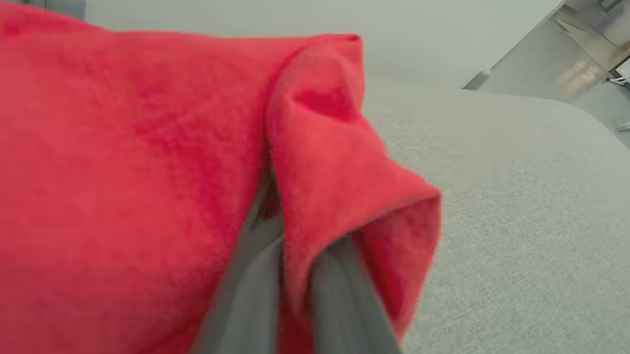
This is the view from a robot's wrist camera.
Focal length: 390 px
closer to camera: the surface at <614, 16> or the surface at <138, 17>?
That would be the surface at <138, 17>.
What distance separates the surface at <590, 38> from the camera?
Roughly 137.0 in.
Please compare the surface at <567, 290> and the surface at <406, 56> and say which is nearer to the camera.
Looks like the surface at <567, 290>.
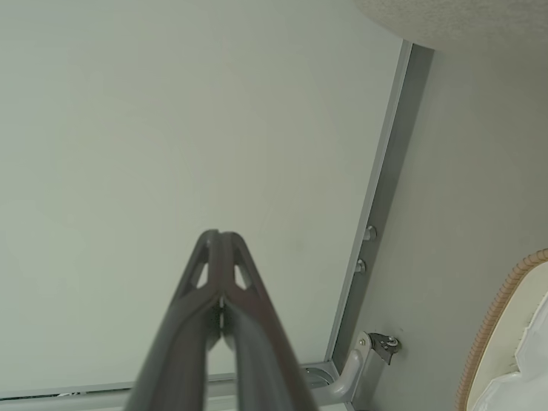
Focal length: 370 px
closer to camera: the surface at <435, 91> or the surface at <363, 409>?
That would be the surface at <435, 91>.
What distance separates the surface at <328, 124> from the camera?
Roughly 27.6 in.
Please compare the surface at <364, 375> and the surface at <7, 294> and say which is nearer to the camera.
Looks like the surface at <7, 294>.
